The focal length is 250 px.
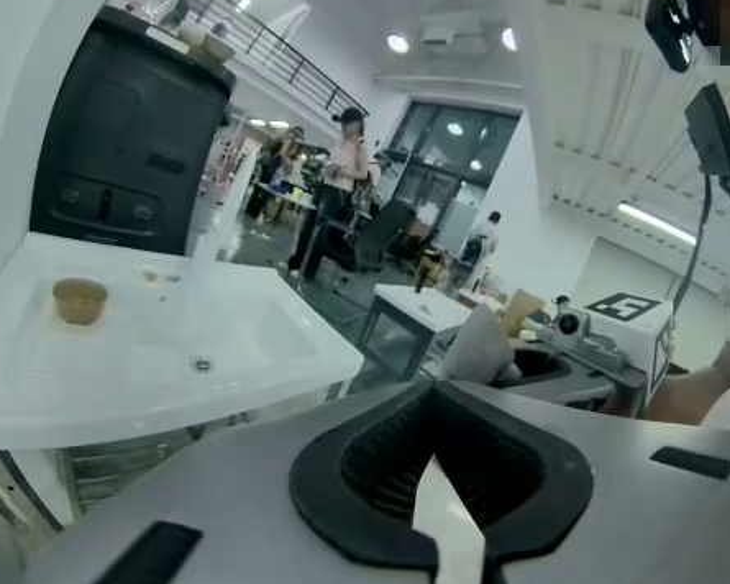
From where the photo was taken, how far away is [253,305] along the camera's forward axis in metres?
0.69

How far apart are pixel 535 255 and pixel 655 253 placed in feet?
6.92

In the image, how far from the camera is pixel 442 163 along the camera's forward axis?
4.53 meters

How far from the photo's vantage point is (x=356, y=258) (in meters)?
1.71

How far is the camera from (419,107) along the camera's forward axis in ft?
15.37

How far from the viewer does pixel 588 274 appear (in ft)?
10.00

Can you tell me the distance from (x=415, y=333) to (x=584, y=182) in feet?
10.85

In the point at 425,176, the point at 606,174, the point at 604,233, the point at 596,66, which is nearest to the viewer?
the point at 596,66

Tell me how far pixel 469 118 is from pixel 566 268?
141.89 inches

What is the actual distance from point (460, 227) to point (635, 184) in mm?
3058

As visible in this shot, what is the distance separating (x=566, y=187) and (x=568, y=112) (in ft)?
5.80

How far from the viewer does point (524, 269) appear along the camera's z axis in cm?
365.0

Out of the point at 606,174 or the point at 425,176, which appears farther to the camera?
the point at 425,176

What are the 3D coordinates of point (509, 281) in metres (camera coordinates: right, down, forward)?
(2.461, -0.141, 3.808)

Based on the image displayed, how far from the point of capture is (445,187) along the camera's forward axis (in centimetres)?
455.4

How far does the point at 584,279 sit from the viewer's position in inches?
121.59

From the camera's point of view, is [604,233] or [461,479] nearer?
[461,479]

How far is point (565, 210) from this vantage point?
3129 mm

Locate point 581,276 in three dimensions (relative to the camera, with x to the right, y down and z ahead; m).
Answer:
(3.515, -0.168, 3.119)

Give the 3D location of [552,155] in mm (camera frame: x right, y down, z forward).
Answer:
(2116, -1588, 2086)

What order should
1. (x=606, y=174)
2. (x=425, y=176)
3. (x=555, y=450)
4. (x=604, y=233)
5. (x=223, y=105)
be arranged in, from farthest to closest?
(x=425, y=176) > (x=604, y=233) > (x=606, y=174) > (x=223, y=105) > (x=555, y=450)

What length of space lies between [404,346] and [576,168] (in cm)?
307.1

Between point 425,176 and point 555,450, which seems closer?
point 555,450
